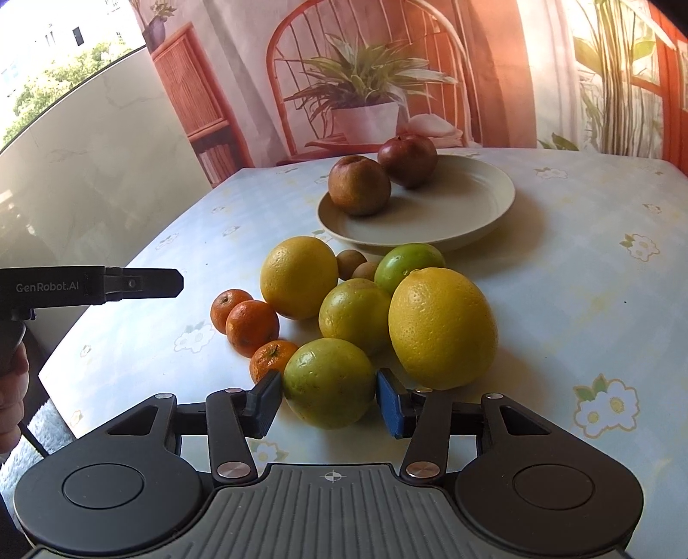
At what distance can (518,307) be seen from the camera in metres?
0.186

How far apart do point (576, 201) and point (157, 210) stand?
1.144 meters

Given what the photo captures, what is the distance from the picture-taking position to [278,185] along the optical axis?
0.494 metres

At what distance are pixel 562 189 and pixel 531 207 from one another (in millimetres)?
65

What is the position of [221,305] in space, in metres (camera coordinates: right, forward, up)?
(-0.083, 0.238, -0.004)

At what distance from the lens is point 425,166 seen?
1.009 feet

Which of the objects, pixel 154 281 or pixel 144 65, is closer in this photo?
pixel 154 281

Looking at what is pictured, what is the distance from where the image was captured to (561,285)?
185 millimetres

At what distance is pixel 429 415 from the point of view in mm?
80

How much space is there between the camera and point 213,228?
1.441 ft

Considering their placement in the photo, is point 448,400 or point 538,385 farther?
point 538,385

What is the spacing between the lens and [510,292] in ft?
0.645

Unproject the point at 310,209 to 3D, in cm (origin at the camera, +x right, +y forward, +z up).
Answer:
(-2.4, 38.2, 11.0)

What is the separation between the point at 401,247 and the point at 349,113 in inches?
19.45

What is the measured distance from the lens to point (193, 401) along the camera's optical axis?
21.0 cm

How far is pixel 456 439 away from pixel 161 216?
1.140 m

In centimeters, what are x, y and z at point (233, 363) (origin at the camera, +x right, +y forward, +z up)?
(-7.2, 22.8, -4.7)

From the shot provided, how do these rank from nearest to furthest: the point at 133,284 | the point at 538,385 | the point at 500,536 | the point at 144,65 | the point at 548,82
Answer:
the point at 500,536 → the point at 538,385 → the point at 133,284 → the point at 548,82 → the point at 144,65

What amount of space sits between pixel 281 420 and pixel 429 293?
11.0cm

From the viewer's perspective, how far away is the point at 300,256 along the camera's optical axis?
0.212 meters

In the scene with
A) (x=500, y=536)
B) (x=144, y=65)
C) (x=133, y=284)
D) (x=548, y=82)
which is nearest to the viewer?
(x=500, y=536)

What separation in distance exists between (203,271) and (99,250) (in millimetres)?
873

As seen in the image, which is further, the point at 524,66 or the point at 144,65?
the point at 144,65
